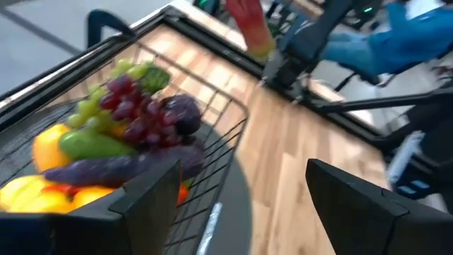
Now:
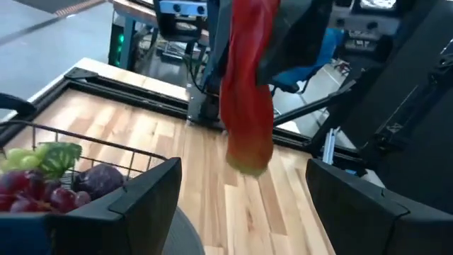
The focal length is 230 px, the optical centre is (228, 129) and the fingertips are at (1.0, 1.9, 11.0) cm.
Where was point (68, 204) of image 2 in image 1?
[159, 117]
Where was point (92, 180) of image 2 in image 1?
[177, 105]
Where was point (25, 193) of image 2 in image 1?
[130, 97]
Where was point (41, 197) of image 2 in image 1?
[138, 107]
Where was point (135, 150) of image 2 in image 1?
[219, 90]
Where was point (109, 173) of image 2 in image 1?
[191, 104]
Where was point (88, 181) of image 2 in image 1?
[173, 105]
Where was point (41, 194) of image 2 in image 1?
[139, 104]
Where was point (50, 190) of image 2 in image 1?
[146, 102]
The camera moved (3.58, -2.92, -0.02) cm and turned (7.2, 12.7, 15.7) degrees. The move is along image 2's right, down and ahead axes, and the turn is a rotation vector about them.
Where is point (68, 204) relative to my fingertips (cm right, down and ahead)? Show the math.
Same point in image 1: (159, 117)
Lens distortion: small
With the camera's turn undone = (159, 117) rotated by (-7.2, -12.7, -15.7) degrees = (102, 175)
Shift in x = 102 − 68 = 34 px
Pixels from centre = 102 − 228 = -126 px
Depth = (focal length × move right − pixels from centre × move ahead) ÷ shift = (230 × 3.58 − (-126) × (-0.02)) ÷ 34 = (823.4 − 2.52) ÷ 34 = 820.88 ÷ 34 = 24.1 cm
Right of the camera ≈ -17.0 cm
Down from the camera ≈ 7.9 cm
From the fingertips = (right, down, depth) − fingertips = (-17.0, 7.9, 24.1) − (1.0, 1.9, 11.0) = (-18.0, 6.0, 13.1) cm
Is that point where the fingertips would close? no
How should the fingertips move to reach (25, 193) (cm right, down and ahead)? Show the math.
Same point in image 1: (130, 97)
Lens distortion: small
With the camera's turn undone = (130, 97) rotated by (-7.2, -12.7, -15.7) degrees = (61, 162)
Shift in x = 61 − 25 = 36 px
Pixels from centre = 61 − 228 = -167 px
Depth = (focal length × move right − pixels from centre × move ahead) ÷ shift = (230 × 3.58 − (-167) × (-0.02)) ÷ 36 = (823.4 − 3.34) ÷ 36 = 820.06 ÷ 36 = 22.8 cm
Right of the camera ≈ -20.3 cm
Down from the camera ≈ 6.4 cm
From the fingertips = (right, down, depth) − fingertips = (-20.3, 6.4, 22.8) − (1.0, 1.9, 11.0) = (-21.3, 4.5, 11.8) cm
Is that point where the fingertips would close? no
